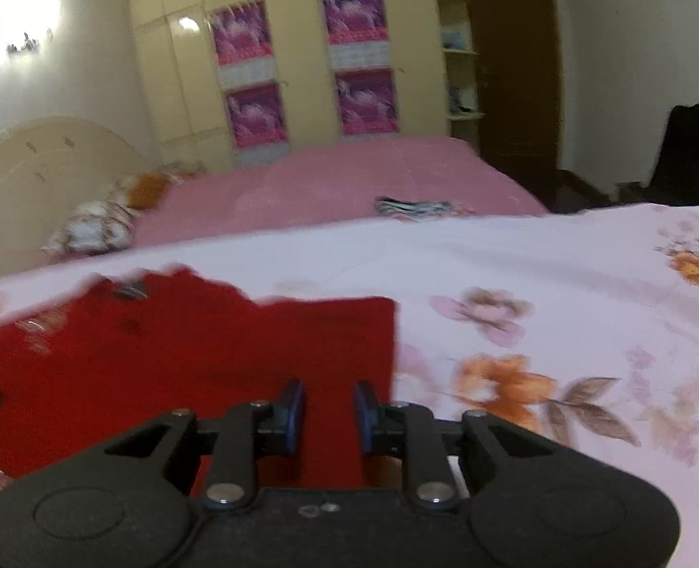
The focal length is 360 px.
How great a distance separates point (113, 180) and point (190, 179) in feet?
1.626

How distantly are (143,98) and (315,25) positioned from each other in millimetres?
1328

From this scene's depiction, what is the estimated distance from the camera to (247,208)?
1.122m

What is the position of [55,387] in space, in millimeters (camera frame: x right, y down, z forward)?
(-167, 56, 146)

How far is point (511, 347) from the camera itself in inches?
6.92

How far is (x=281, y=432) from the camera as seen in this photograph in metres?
0.088

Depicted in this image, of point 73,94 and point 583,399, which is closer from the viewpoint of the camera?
point 583,399

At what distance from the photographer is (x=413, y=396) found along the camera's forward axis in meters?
0.160

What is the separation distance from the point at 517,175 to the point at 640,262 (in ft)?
10.144

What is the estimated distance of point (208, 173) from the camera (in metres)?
2.439

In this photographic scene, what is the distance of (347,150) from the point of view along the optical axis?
1.656 m

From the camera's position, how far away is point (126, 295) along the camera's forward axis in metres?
0.254

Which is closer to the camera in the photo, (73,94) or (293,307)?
(293,307)

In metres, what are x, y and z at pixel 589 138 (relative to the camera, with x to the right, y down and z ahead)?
(2.038, -1.268, 2.357)

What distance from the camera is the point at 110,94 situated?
5.486 ft

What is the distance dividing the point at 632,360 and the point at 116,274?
417 millimetres

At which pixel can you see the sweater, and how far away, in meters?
(159, 359), 0.159 meters

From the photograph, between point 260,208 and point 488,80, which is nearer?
point 260,208
